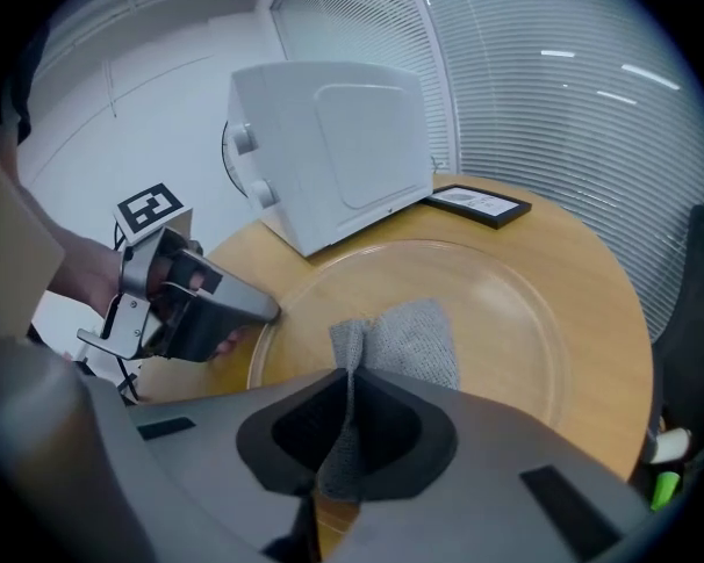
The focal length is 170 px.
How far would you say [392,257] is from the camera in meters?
0.21

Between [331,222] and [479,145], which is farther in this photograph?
[479,145]

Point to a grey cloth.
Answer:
(406, 340)

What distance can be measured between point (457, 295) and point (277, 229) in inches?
12.65

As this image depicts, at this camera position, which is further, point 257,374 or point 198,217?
point 198,217

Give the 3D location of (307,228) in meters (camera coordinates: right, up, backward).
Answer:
(-0.057, 0.069, -0.216)

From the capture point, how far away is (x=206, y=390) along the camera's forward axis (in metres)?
0.13

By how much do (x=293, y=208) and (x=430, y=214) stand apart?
23.7 cm

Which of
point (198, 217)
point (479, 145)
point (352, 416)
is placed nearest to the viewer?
point (352, 416)

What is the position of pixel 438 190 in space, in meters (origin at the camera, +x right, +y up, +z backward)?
(0.206, 0.215, -0.367)

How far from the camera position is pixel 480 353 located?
10.3cm

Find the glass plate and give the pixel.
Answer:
[524, 324]

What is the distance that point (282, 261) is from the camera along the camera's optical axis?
0.28 meters

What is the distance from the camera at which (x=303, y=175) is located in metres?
0.18

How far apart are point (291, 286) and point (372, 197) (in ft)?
0.57

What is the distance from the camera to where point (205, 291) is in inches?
4.63

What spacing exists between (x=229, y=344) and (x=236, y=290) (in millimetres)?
70

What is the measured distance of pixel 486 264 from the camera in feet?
0.51

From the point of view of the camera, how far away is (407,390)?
0.07m
